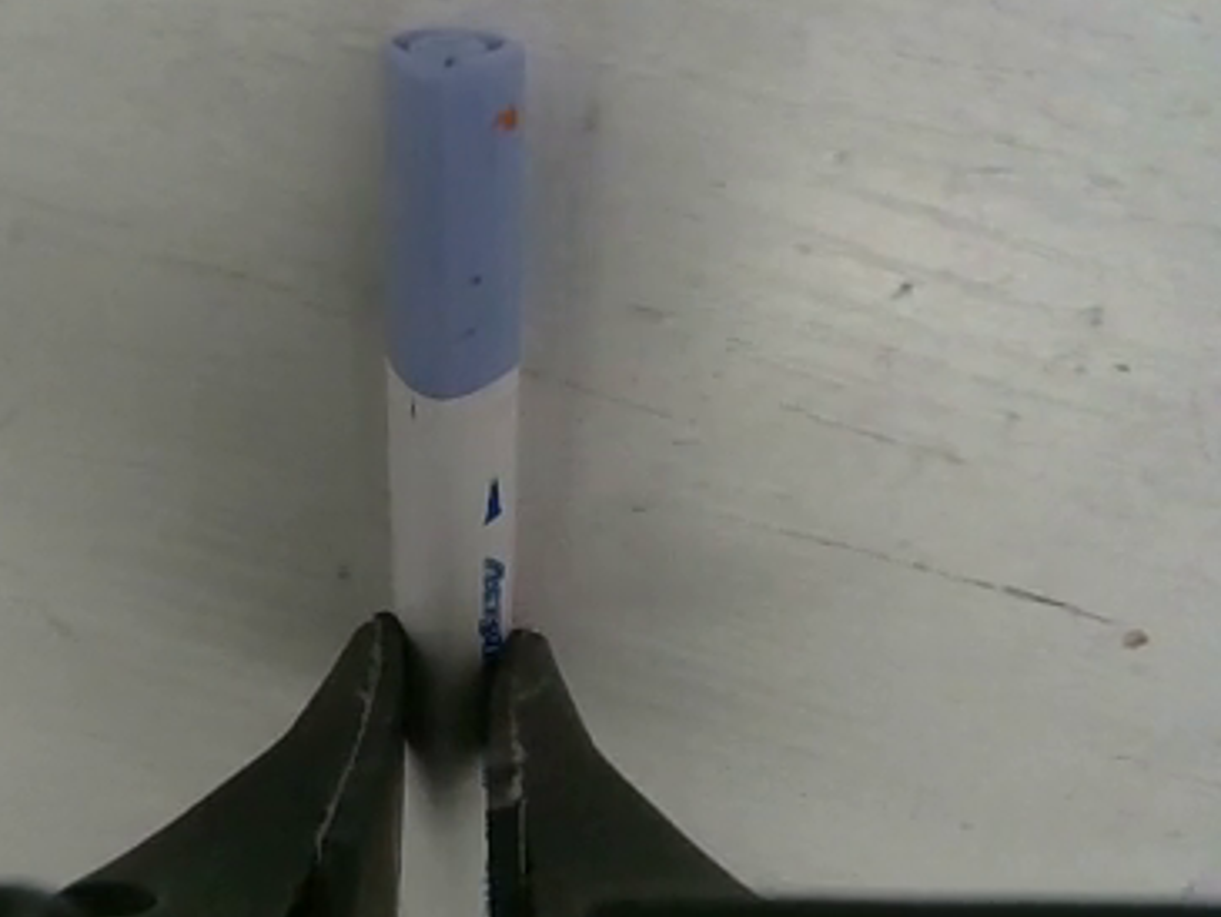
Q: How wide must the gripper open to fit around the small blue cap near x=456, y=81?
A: It's about 12mm across.
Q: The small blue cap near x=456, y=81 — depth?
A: The camera is 114mm from the small blue cap near x=456, y=81.
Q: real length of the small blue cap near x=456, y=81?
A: It measures roughly 34mm.
